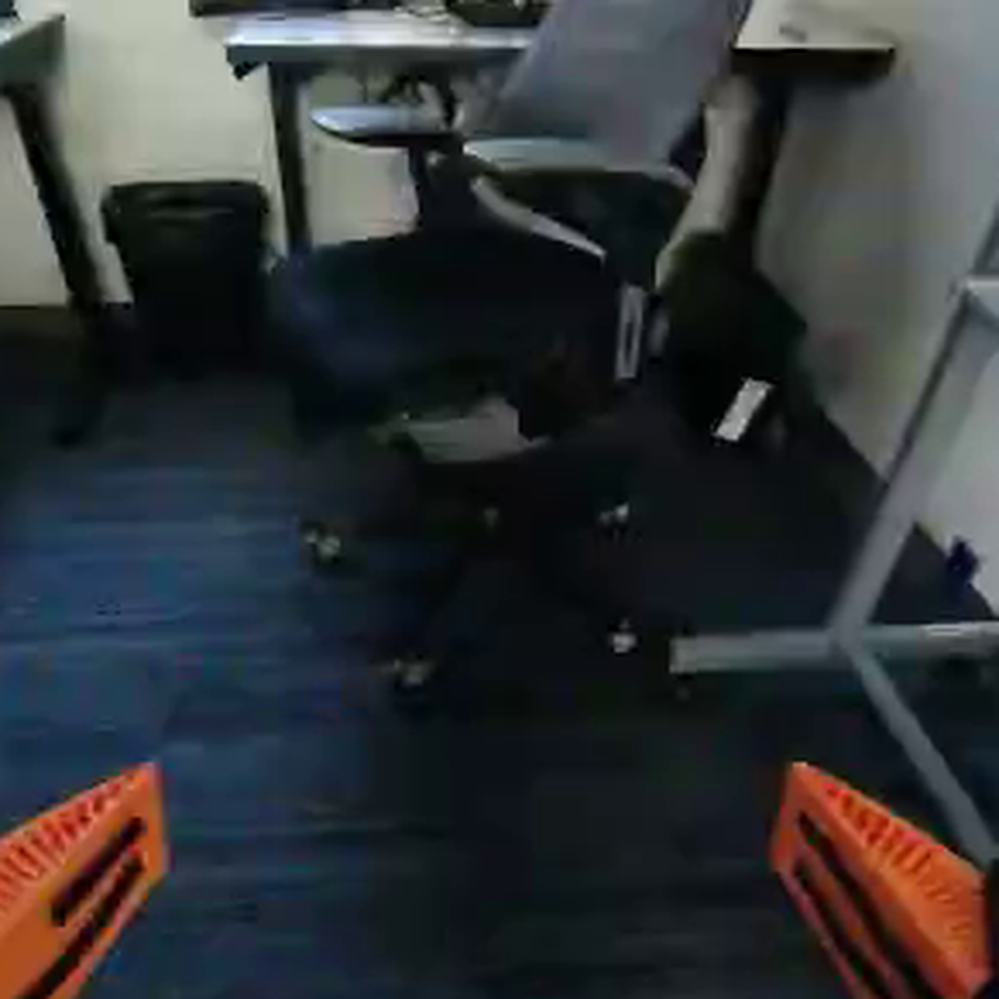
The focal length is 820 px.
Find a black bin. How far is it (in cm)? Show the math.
Pixel: (190, 242)
Edge pixels: (185, 183), (185, 372)
Size in pixels = 372 − 183 = 189 px
Actual size ≈ 43.8 cm
Distance = focal length × actual size ÷ size in pixels = 820 × 43.8 ÷ 189 = 190.0 cm
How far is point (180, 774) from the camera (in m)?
1.187
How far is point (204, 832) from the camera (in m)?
1.110
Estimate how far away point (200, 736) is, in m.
1.232
